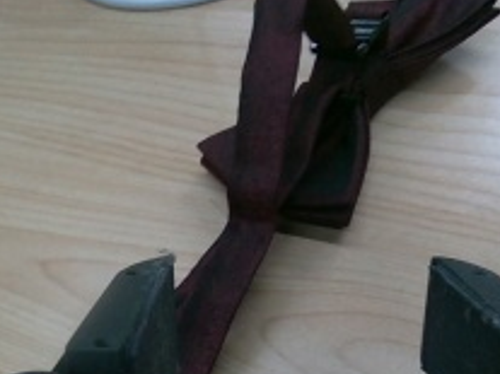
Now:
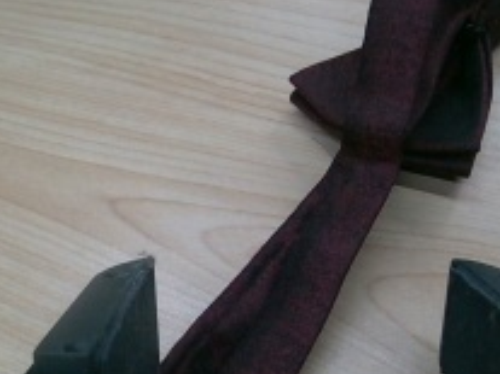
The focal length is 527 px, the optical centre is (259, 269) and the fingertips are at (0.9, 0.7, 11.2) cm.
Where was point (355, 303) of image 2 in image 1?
[249, 342]
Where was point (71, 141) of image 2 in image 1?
[8, 209]
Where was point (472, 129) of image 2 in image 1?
[348, 185]
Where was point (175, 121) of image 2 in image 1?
[101, 187]
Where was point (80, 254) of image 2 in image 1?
[14, 313]
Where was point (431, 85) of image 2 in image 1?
[308, 150]
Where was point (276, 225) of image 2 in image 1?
[183, 277]
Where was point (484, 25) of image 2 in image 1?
[360, 93]
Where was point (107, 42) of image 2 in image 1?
[44, 116]
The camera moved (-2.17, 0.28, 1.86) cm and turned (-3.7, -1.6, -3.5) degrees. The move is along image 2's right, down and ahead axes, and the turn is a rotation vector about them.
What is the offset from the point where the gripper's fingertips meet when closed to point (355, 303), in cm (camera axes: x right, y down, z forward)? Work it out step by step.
Match in image 1: (249, 342)
Lens distortion: small
Corrected for the turn = (249, 342) rotated by (3.7, 1.6, 3.5) degrees = (260, 307)
Parallax in x = 260 − 355 = -95 px
Pixels from centre = 260 − 259 = 1 px
Depth = (focal length × move right − pixels from centre × move ahead) ÷ parallax = (527 × (-2.17) − 1 × 1.86) ÷ (-95) = (-1143.59 − 1.86) ÷ (-95) = -1145.45 ÷ (-95) = 12.1 cm
Right of the camera = (x − centre x) × depth ÷ focal length = (355 − 259) × 12.1 ÷ 527 = 2.2 cm
Down from the camera = (y − centre y) × depth ÷ focal length = (303 − 269) × 12.1 ÷ 527 = 0.8 cm
Offset = (right, down, depth) − fingertips = (2.2, 0.8, 12.1) − (0.9, 0.7, 11.2) = (1.3, 0.1, 0.9) cm
Would closing now pinch that exact spot? maybe
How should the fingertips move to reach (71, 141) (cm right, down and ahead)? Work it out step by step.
Match in image 1: (8, 209)
Lens distortion: small
Corrected for the turn = (8, 209) rotated by (3.7, 1.6, 3.5) degrees = (28, 160)
Parallax in x = 28 − 71 = -43 px
Pixels from centre = 28 − 259 = -231 px
Depth = (focal length × move right − pixels from centre × move ahead) ÷ parallax = (527 × (-2.17) − (-231) × 1.86) ÷ (-43) = (-1143.59 − (-429.66)) ÷ (-43) = -713.93 ÷ (-43) = 16.6 cm
Right of the camera = (x − centre x) × depth ÷ focal length = (71 − 259) × 16.6 ÷ 527 = -5.9 cm
Down from the camera = (y − centre y) × depth ÷ focal length = (141 − 269) × 16.6 ÷ 527 = -4.0 cm
Offset = (right, down, depth) − fingertips = (-5.9, -4.0, 16.6) − (0.9, 0.7, 11.2) = (-6.8, -4.7, 5.4) cm
Would closing now pinch that exact spot? no
